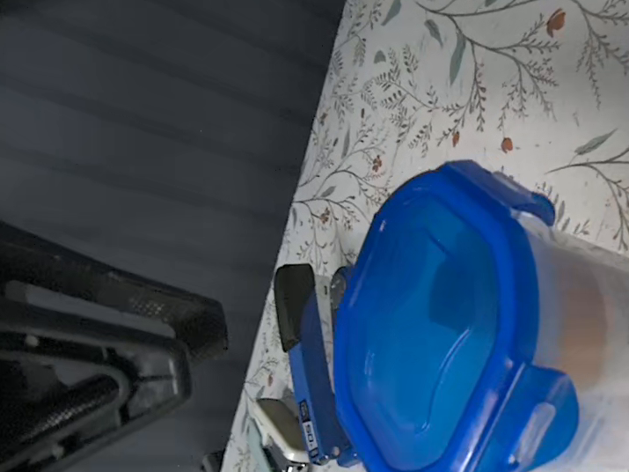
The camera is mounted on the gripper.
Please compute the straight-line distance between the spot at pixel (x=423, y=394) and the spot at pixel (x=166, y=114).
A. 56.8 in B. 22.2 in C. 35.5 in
B
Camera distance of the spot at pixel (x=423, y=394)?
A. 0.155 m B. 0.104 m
A
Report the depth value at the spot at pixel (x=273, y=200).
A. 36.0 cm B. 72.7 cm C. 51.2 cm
B
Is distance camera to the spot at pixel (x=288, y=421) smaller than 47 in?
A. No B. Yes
B
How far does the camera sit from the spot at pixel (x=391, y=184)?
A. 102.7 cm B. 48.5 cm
B
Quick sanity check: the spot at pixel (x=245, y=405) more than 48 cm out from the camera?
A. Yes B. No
A
